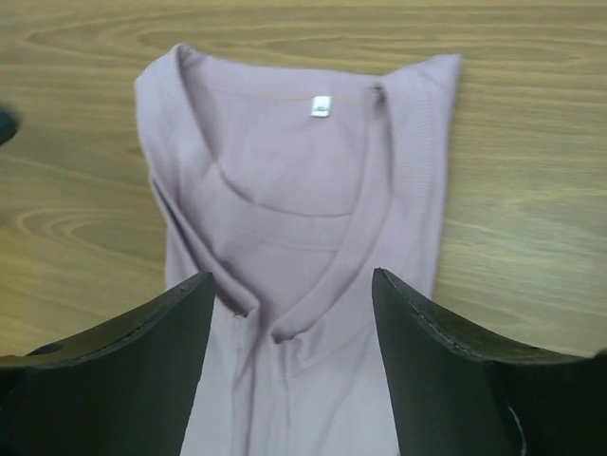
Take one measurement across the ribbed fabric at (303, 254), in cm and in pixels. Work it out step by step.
True size ≈ 20.1 cm
Edges: (167, 249), (436, 260)
Size in the image = √((436 − 167)² + (260 − 249)²) = 269 px
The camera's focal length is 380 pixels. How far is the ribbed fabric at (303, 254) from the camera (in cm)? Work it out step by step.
Depth = focal length × true size / size in the image = 380 × 20.1 / 269 = 28.4 cm
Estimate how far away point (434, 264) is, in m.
0.246
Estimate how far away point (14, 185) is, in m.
0.339
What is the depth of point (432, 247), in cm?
24.5
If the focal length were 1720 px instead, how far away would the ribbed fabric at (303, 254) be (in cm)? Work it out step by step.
Depth = focal length × true size / size in the image = 1720 × 20.1 / 269 = 128.5 cm
